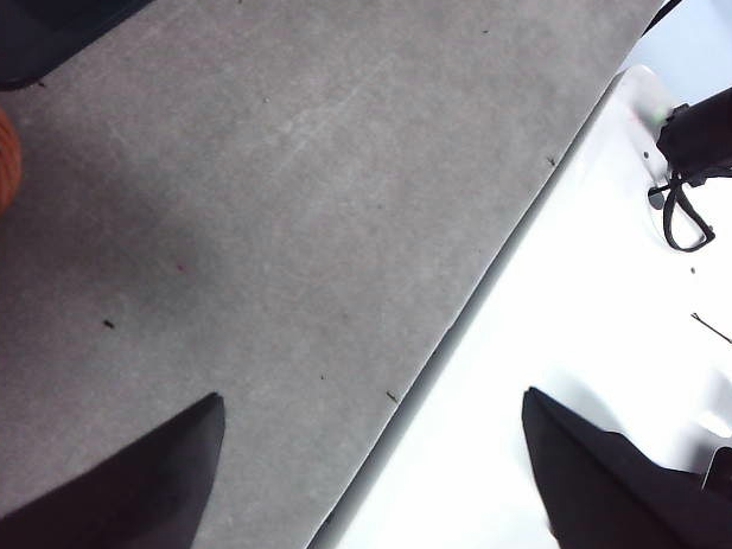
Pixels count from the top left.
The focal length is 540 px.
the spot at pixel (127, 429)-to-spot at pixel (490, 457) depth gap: 3.1 inches
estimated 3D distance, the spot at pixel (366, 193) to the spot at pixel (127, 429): 7.3 inches
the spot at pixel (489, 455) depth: 13.4 inches
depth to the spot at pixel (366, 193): 13.2 inches
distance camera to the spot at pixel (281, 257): 12.1 inches
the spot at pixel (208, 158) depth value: 11.7 inches
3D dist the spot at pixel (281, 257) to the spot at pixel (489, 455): 7.1 inches
